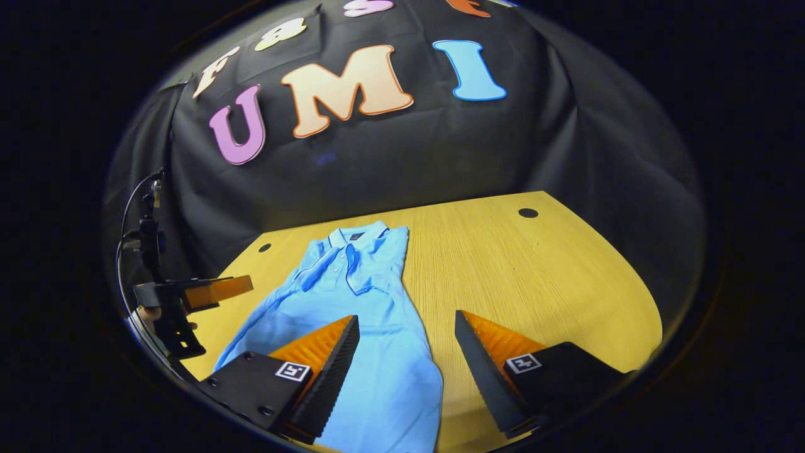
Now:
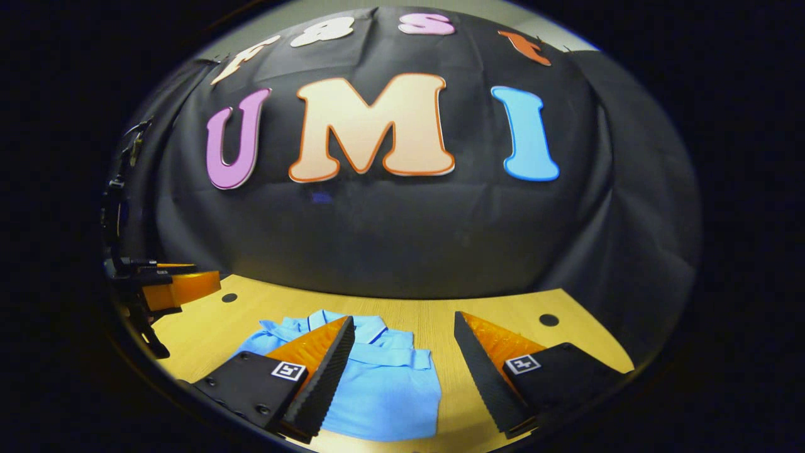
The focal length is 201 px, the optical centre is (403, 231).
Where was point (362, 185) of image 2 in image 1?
[349, 127]
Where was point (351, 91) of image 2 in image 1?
[322, 70]
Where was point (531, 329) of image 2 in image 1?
[511, 217]
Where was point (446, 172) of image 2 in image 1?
[408, 106]
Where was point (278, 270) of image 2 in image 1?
[301, 210]
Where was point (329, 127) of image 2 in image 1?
[314, 97]
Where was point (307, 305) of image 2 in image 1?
[326, 230]
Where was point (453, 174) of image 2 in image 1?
[414, 106]
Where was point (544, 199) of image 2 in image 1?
[498, 112]
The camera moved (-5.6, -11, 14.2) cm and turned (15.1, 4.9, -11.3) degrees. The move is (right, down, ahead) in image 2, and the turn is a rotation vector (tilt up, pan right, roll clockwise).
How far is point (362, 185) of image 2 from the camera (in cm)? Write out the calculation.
Same point in image 1: (349, 127)
Lens distortion: too large to triangulate
Estimated depth ≈ 39.4 cm
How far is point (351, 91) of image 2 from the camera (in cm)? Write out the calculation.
Same point in image 1: (322, 70)
Lens distortion: too large to triangulate
Estimated depth ≈ 33.8 cm
